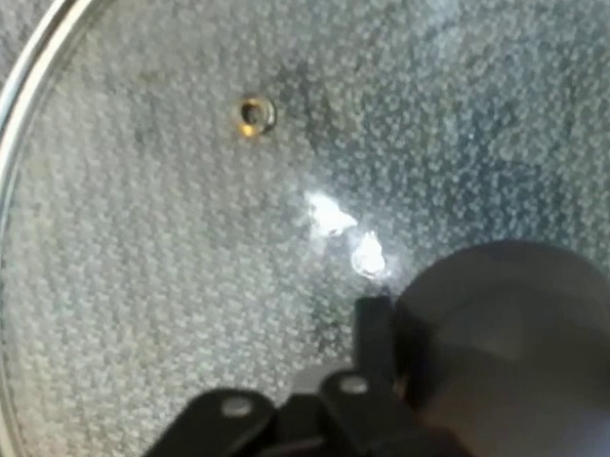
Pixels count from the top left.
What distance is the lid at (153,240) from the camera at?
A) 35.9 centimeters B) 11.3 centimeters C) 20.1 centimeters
C
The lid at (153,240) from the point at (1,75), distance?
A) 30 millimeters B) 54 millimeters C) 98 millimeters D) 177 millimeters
B
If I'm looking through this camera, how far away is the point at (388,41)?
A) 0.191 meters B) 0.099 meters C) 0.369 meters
A
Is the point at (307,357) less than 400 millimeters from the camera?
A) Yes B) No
A
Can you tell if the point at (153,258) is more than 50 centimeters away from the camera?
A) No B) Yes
A
